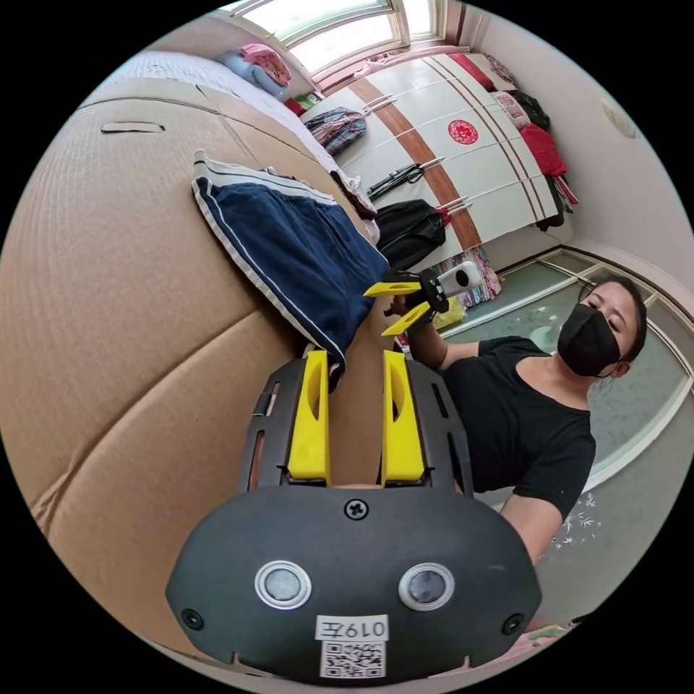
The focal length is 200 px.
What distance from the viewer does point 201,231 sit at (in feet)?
0.572

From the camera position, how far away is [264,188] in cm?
24.1

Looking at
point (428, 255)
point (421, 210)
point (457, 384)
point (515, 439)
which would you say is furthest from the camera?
point (428, 255)

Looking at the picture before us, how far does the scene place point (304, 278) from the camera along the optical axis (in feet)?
0.831

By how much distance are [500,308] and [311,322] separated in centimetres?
273.3

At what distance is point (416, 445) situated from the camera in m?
0.070

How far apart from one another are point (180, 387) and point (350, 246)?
46.5 cm

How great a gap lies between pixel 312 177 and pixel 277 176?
1.266 ft

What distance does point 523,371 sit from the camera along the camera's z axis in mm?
395

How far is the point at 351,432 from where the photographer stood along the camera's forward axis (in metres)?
0.279

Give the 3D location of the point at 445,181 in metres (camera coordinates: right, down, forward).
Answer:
(1.111, -1.958, 1.702)

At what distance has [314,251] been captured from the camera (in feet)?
1.046

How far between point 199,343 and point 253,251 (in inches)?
5.15

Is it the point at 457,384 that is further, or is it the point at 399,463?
the point at 457,384

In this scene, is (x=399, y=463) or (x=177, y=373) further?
(x=177, y=373)

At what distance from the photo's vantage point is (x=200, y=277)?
166mm

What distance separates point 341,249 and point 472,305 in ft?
8.826

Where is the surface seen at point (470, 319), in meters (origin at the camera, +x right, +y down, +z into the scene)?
(1.516, -0.394, 2.278)

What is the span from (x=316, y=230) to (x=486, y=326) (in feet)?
7.974

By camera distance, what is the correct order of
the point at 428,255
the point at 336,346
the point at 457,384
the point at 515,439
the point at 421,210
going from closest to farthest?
the point at 336,346
the point at 515,439
the point at 457,384
the point at 421,210
the point at 428,255

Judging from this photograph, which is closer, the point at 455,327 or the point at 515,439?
the point at 515,439

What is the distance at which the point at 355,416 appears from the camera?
30.1 centimetres

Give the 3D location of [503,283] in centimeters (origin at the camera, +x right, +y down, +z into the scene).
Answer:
(233.8, -102.4, 246.6)
